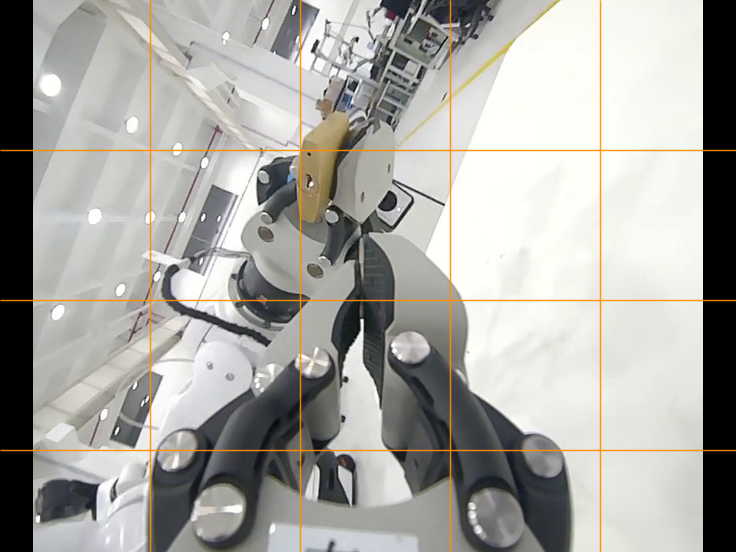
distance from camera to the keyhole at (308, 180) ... 17.2 centimetres
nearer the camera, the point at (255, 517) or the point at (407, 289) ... the point at (255, 517)
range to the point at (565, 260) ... 27.4 centimetres
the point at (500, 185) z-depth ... 41.6 centimetres
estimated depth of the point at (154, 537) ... 6.1 centimetres
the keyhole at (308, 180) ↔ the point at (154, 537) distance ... 14.4 centimetres
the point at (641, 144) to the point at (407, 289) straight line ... 23.6 centimetres
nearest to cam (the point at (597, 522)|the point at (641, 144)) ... the point at (597, 522)
